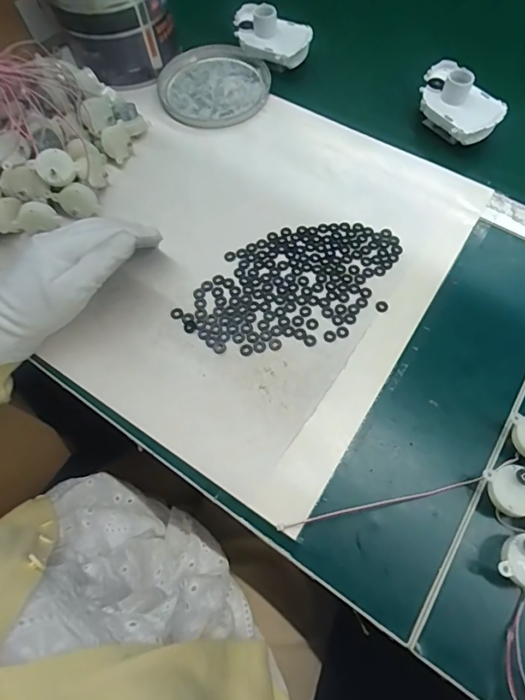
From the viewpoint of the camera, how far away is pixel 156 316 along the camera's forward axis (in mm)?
390

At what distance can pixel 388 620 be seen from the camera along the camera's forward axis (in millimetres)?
293

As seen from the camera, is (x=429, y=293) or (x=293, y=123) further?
(x=293, y=123)

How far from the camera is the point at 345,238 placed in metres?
0.41

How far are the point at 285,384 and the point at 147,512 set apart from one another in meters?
0.22

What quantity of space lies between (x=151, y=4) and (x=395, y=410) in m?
0.49

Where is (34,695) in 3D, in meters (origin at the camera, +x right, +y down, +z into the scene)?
(-0.100, 0.152, 0.216)

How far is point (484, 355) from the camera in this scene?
355 mm

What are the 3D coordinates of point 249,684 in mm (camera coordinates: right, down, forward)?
(-7, 256, 361)

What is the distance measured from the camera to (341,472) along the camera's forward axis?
327mm

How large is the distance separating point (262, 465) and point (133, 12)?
469 mm

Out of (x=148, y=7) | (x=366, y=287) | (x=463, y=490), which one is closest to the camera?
(x=463, y=490)

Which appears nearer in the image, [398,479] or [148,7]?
[398,479]

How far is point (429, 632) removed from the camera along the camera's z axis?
285mm

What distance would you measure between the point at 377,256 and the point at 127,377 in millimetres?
246

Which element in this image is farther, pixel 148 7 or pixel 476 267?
pixel 148 7

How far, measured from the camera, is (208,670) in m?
0.32

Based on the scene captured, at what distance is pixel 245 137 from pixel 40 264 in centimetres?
25.5

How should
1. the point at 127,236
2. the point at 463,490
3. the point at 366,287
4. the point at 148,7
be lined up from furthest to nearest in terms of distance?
the point at 148,7
the point at 366,287
the point at 127,236
the point at 463,490

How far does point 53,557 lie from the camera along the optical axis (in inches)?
12.93

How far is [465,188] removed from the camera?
1.380 feet

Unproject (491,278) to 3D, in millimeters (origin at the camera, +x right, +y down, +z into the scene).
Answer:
(212, -68, 379)

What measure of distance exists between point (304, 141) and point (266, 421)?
298 millimetres
